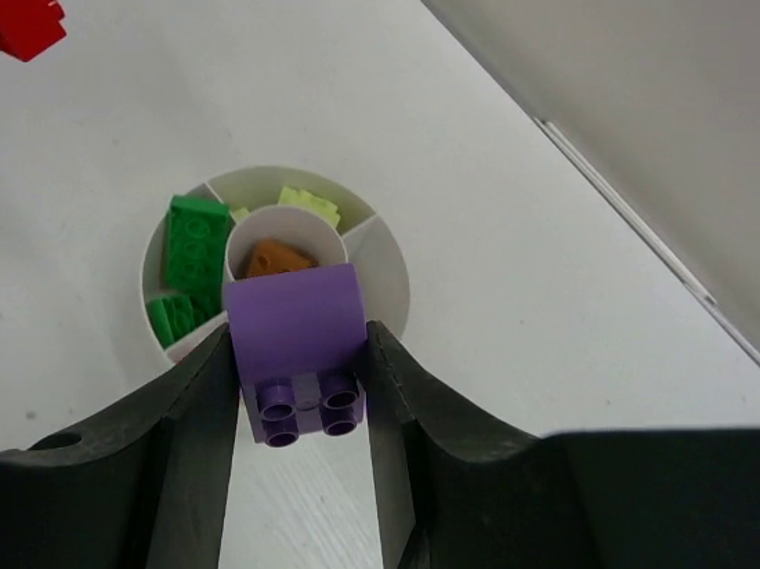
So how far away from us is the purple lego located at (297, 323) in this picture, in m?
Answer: 0.127 meters
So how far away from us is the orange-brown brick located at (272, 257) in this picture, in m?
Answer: 0.306 meters
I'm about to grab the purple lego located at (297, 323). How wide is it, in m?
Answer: 0.030 meters
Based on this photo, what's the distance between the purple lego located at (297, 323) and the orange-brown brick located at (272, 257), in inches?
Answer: 7.1 inches
